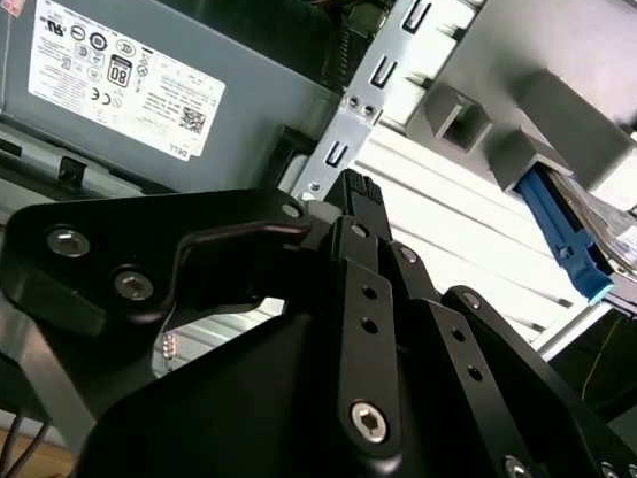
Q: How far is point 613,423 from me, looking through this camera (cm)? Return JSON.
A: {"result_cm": 175.6}
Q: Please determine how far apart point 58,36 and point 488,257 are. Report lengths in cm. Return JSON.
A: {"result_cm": 37.0}
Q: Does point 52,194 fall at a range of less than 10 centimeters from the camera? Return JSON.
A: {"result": false}
